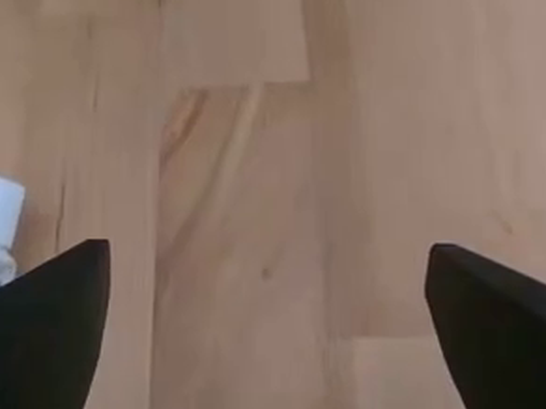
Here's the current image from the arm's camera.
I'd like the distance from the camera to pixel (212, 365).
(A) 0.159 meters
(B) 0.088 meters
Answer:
(A) 0.159 meters
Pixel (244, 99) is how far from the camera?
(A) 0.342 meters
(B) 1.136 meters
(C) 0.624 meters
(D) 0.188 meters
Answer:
(D) 0.188 meters
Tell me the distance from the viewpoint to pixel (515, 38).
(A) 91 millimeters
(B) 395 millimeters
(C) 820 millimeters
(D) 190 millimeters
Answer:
(D) 190 millimeters
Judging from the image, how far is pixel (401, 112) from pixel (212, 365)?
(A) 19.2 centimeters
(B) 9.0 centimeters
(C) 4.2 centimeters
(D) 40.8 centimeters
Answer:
(B) 9.0 centimeters
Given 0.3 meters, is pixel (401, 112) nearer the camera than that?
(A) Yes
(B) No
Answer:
(A) Yes
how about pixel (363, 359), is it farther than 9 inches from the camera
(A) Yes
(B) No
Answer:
(B) No
